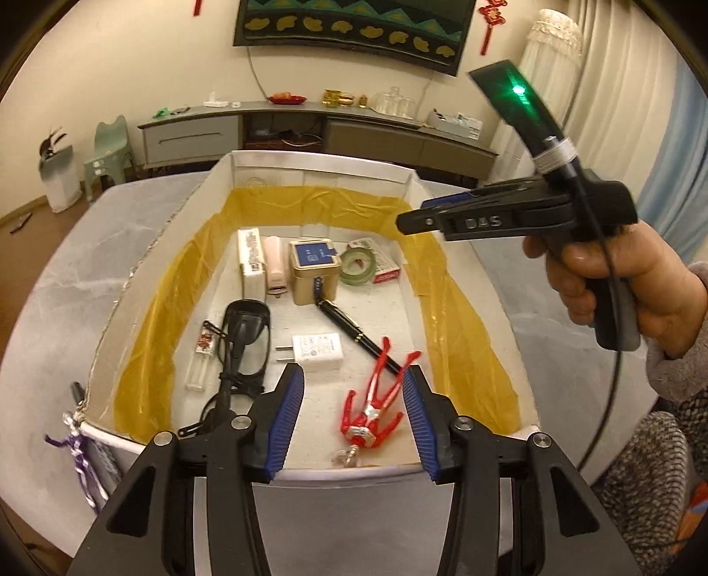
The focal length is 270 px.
Seen from the camera, the spot at pixel (x=525, y=283) lies at a depth of 0.40 m.
In camera coordinates, the spot at pixel (x=404, y=192) has a depth of 0.33 m.
A straight line from the spot at pixel (x=432, y=146) to the spot at pixel (x=407, y=515) would be 1.75 m long.
Seen from the camera, the spot at pixel (x=260, y=448) lies at a depth of 0.07 m.
